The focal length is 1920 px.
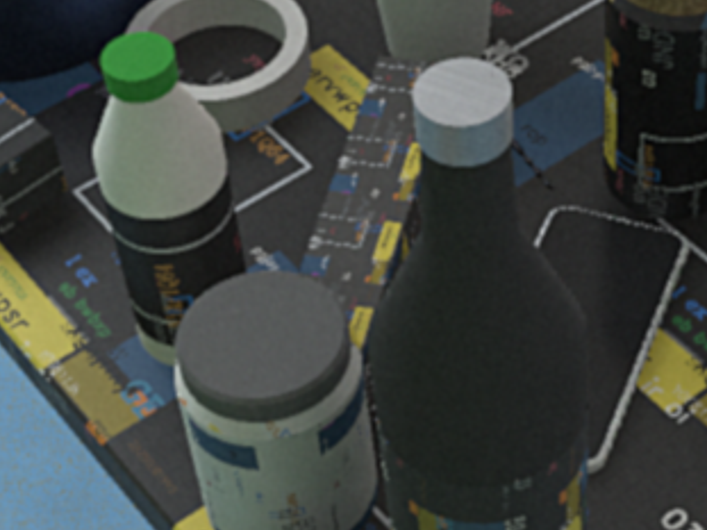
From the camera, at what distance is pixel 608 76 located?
35.32 inches

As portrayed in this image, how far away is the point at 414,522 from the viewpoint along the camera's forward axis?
27.49 inches

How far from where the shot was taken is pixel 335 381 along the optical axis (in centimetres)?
75.8

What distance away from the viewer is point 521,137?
0.989 metres

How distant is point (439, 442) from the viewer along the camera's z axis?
650 mm
